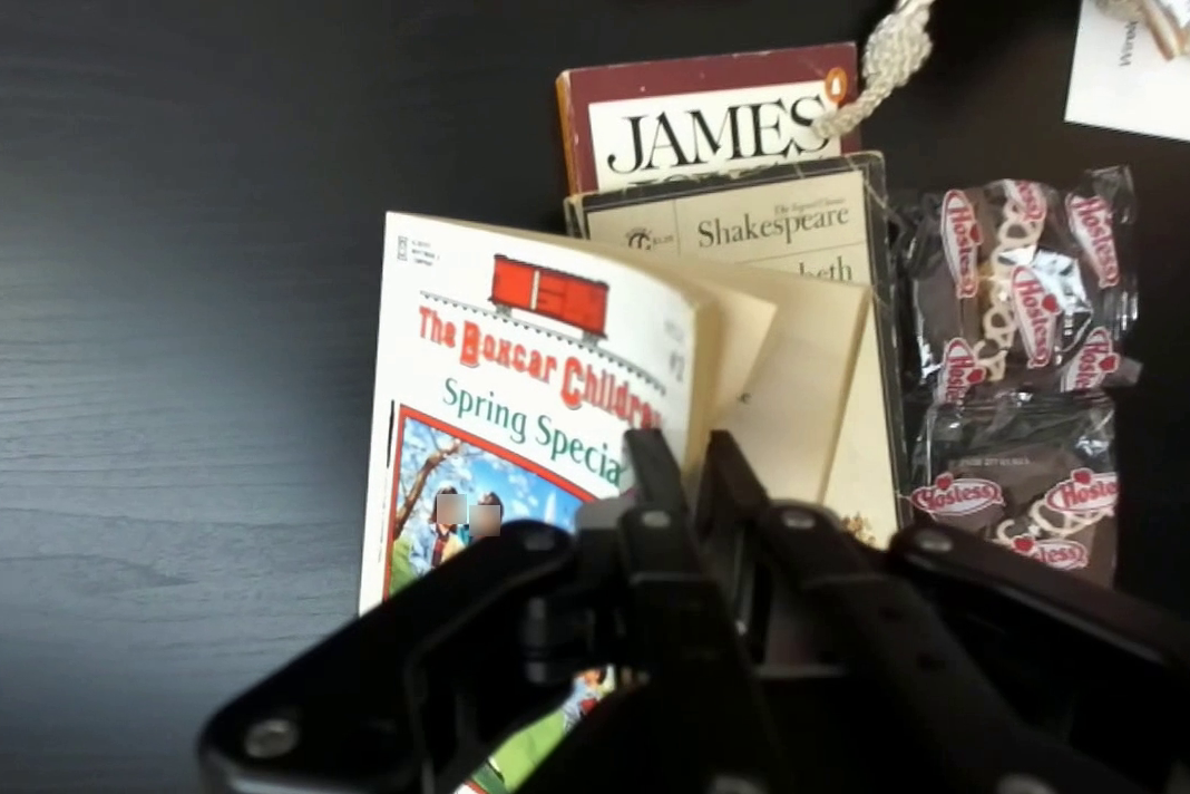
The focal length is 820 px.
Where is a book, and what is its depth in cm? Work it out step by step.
Pixel: (666, 118)
Edges: (561, 132), (842, 104)
Span in the image = √((842 − 561)² + (132 − 104)²) = 282 px
Actual span ≈ 10.2 cm
Distance = focal length × actual span / span in the image = 820 × 10.2 / 282 = 29.7 cm
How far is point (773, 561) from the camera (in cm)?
12.1
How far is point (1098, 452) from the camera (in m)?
0.323
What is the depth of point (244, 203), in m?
0.269
